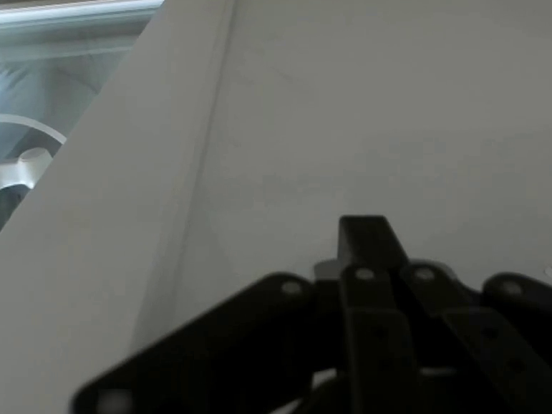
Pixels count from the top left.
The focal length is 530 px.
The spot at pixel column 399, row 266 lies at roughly 5.3 in from the camera.
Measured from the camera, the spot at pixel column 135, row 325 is 7.2 in away.
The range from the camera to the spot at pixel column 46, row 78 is 48.9 in.
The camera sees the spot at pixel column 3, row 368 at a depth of 6.7 in.
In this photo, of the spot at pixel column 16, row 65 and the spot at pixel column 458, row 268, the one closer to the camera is the spot at pixel column 458, row 268.
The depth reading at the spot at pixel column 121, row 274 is 8.1 in.
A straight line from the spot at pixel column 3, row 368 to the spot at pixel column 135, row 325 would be 1.7 in long.
